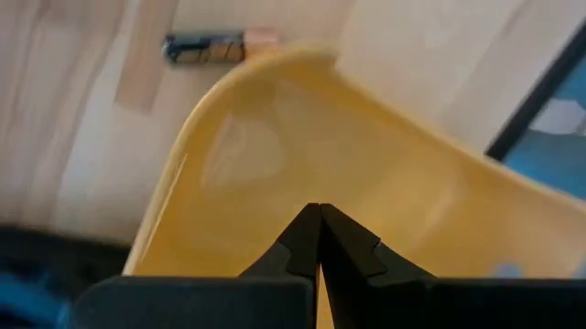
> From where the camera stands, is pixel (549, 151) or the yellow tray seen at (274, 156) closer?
the yellow tray seen at (274, 156)
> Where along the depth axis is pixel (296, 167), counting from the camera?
0.181 m
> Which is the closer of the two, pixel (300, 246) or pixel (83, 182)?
pixel (300, 246)
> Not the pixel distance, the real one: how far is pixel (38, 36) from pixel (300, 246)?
0.139 m
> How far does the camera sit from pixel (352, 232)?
0.080 m
